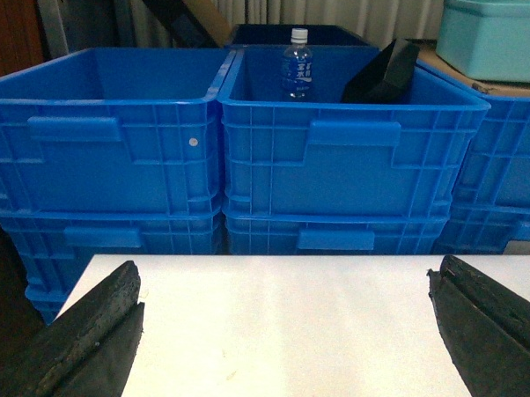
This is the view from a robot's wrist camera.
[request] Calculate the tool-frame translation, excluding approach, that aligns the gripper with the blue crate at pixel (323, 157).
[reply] 7.4 cm to the right and 11.2 cm down.
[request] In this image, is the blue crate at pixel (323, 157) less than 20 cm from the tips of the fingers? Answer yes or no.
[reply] No.
